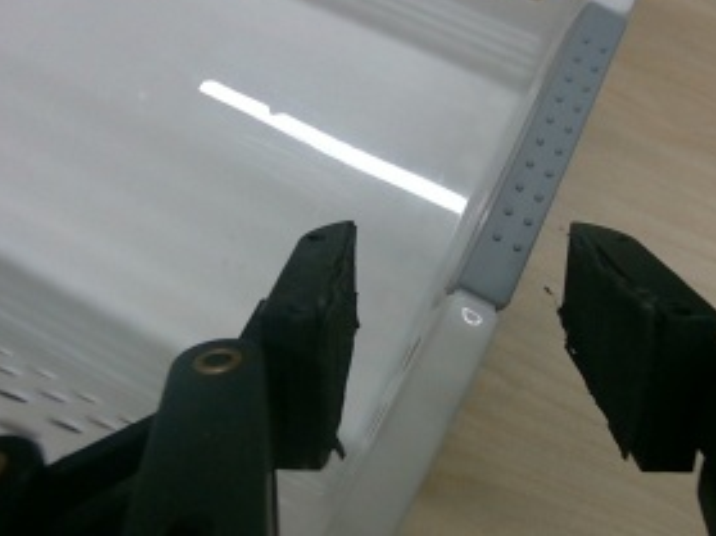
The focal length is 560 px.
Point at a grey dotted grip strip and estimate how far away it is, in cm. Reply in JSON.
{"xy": [537, 165], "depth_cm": 11.7}
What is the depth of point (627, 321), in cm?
7.8
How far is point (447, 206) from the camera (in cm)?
20.3
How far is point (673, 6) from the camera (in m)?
0.240
